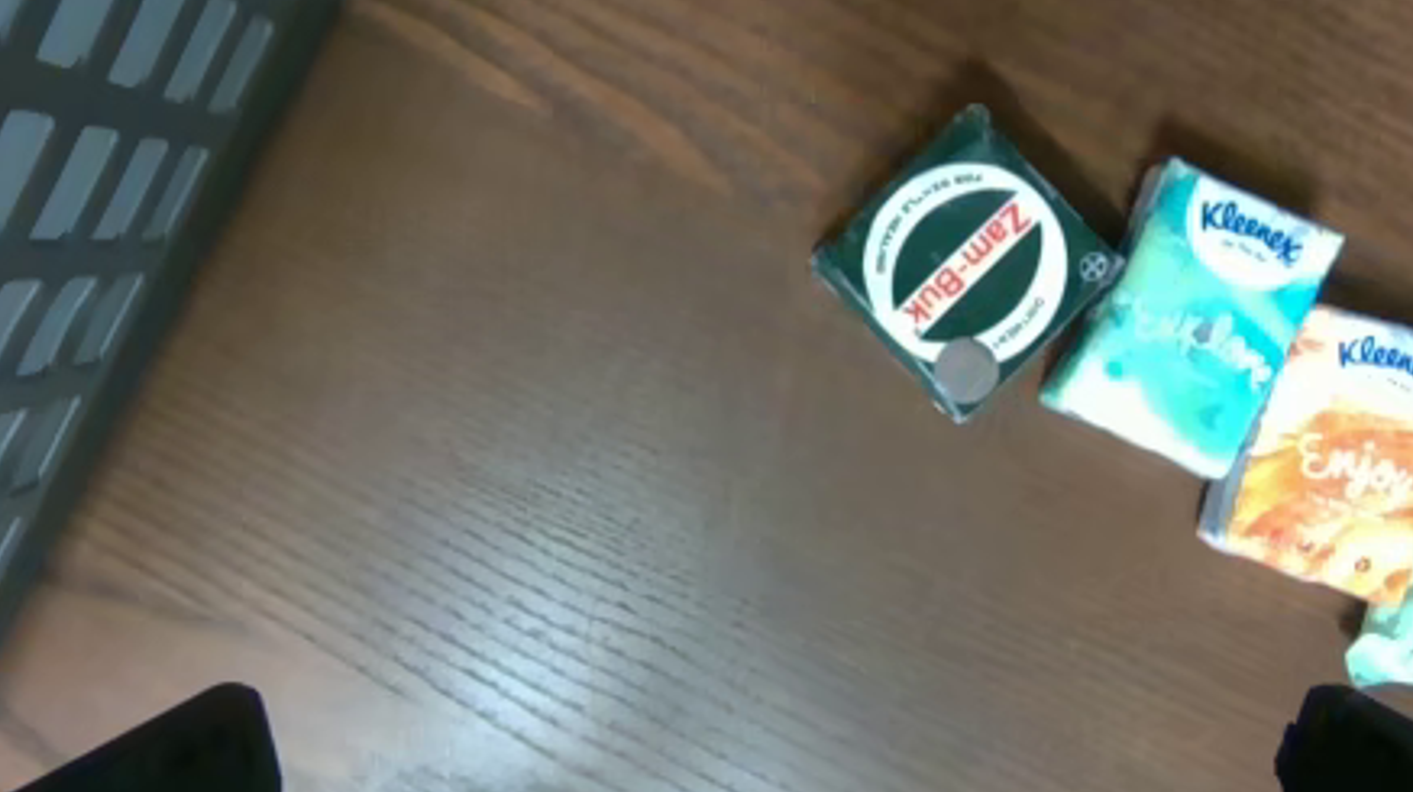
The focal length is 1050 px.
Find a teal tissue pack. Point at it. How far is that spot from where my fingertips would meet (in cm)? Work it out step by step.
Where the fingertips would meet: pixel (756, 748), depth ~ 9.5 cm
Teal tissue pack: pixel (1165, 373), depth ~ 28.1 cm
Ahead = object depth - fingertip depth = 28.1 - 9.5 = 18.6 cm
Right of the fingertips ~ 10.7 cm
Down from the fingertips ~ -3.5 cm
Total distance = sqrt(ahead**2 + right**2 + down**2) = sqrt(18.6**2 + 10.7**2 + (-3.5)**2) = 21.7 cm
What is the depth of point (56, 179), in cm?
21.1
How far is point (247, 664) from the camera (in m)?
0.321
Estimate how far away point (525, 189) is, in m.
0.311
